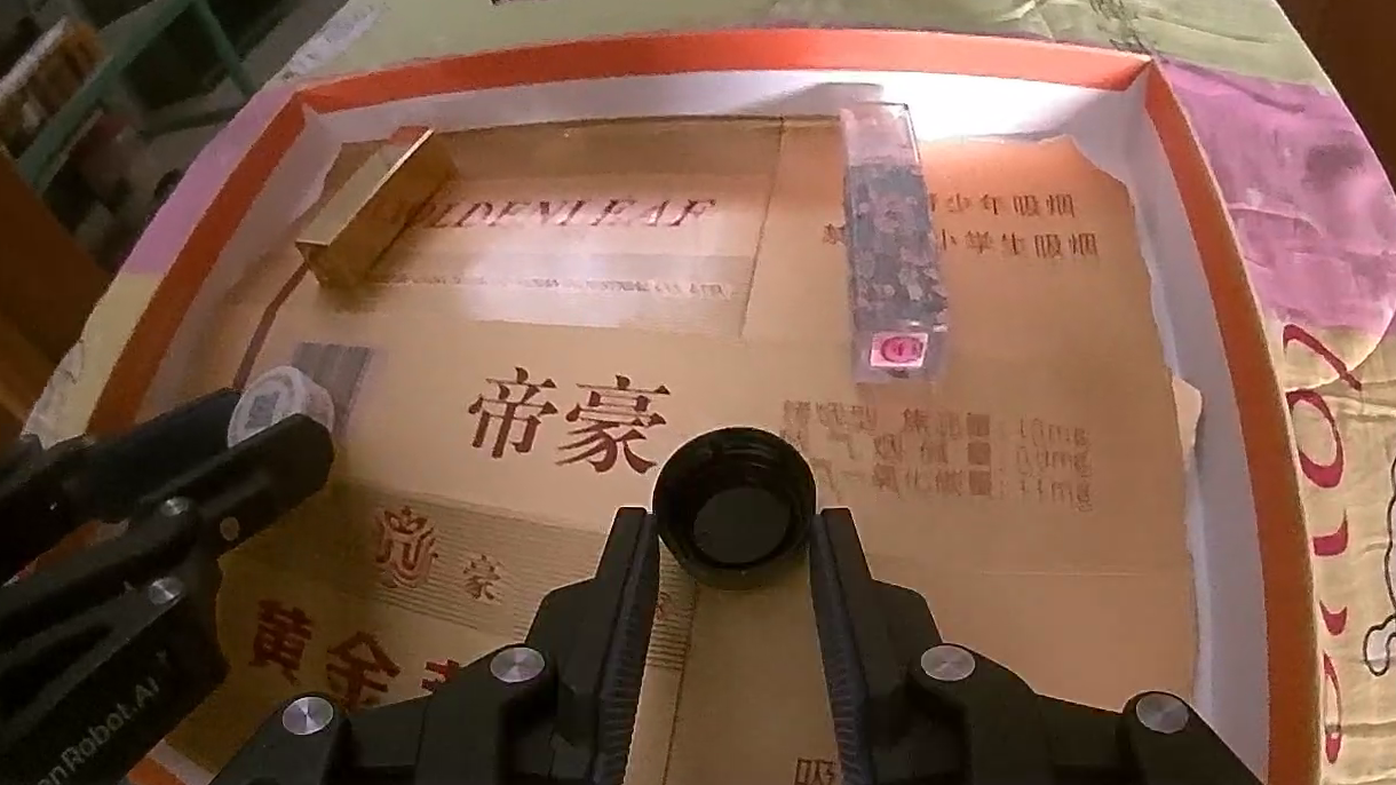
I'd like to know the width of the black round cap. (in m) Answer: 0.03 m.
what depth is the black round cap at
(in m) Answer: 0.13 m.
